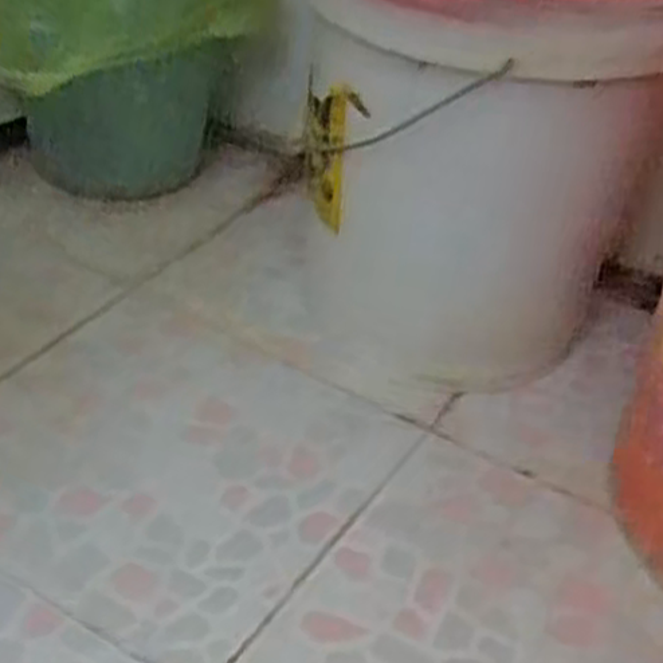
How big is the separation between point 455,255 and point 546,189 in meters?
0.11

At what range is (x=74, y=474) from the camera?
746 millimetres

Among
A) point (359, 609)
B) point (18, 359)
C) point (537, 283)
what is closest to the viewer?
point (359, 609)

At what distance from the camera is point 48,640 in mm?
607

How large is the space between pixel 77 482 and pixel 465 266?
15.22 inches

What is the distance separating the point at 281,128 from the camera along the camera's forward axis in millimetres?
1038

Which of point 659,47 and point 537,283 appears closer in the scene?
point 659,47

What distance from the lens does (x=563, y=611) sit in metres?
0.69

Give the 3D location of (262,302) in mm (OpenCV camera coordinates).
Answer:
(-64, -26, 945)

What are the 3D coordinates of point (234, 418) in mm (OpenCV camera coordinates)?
(-77, 68, 806)

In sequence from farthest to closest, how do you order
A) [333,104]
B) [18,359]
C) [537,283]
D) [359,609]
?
[537,283], [18,359], [333,104], [359,609]

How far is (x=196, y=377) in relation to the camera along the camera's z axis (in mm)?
842

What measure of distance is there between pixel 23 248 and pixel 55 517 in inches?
11.65

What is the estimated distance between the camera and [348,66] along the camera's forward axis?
0.68m

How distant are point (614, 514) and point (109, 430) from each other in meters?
0.38

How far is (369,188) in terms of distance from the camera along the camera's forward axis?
781 millimetres

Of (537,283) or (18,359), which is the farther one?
(537,283)

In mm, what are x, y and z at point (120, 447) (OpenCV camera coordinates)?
(-160, 88, 770)

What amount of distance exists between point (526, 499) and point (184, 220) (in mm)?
441

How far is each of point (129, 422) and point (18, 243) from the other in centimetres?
23.1

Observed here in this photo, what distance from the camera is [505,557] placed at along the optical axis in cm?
71.9

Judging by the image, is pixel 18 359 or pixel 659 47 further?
pixel 18 359

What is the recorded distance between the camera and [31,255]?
0.90m
